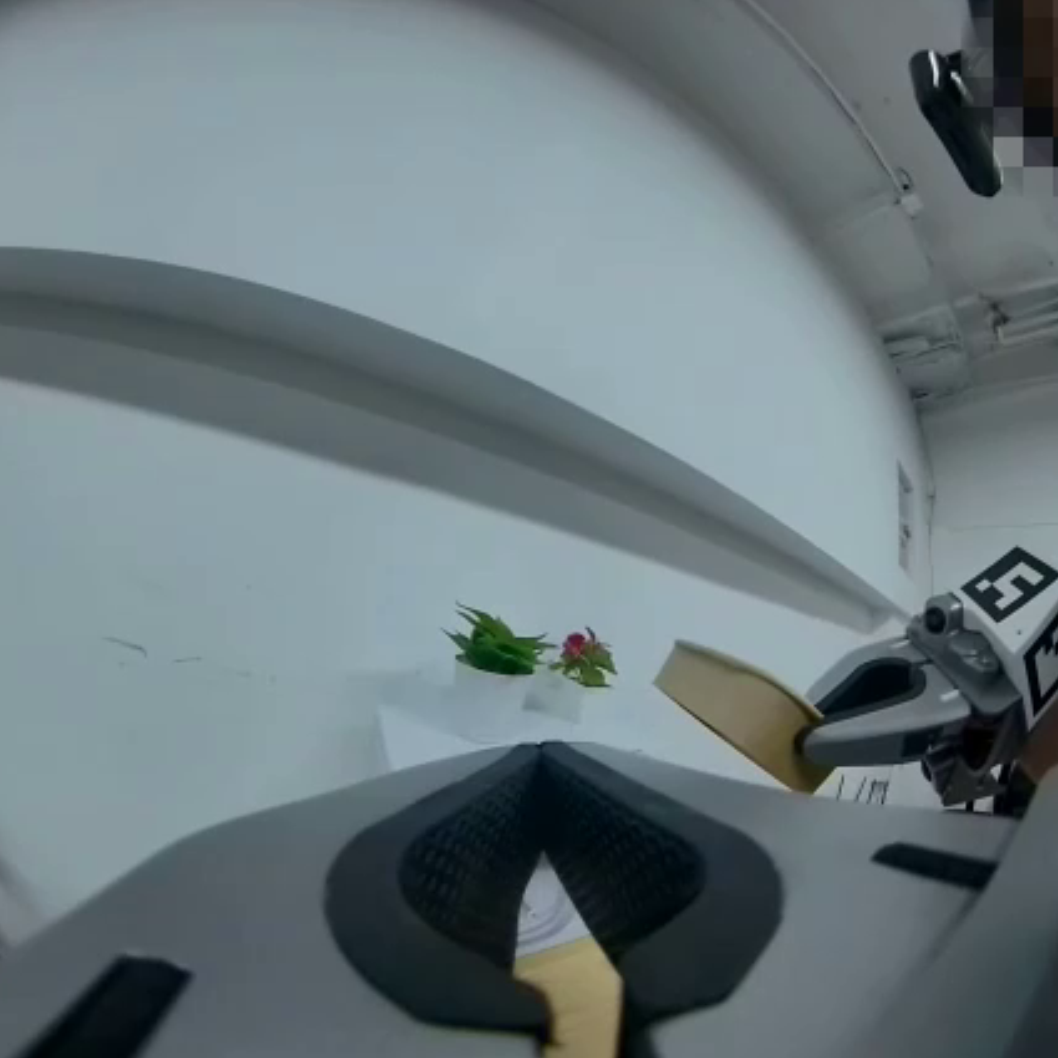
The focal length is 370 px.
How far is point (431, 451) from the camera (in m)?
0.605
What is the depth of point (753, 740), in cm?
19.5
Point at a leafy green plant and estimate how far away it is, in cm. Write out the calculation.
Location: (581, 660)
Opposite edges: (563, 644), (615, 673)
Span in the image = sqrt((615 - 563)^2 + (673 - 644)^2) = 60 px
Real span ≈ 10.8 cm
Depth = focal length * real span / span in the image = 370 * 10.8 / 60 = 66.6 cm
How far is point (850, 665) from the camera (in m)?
0.215
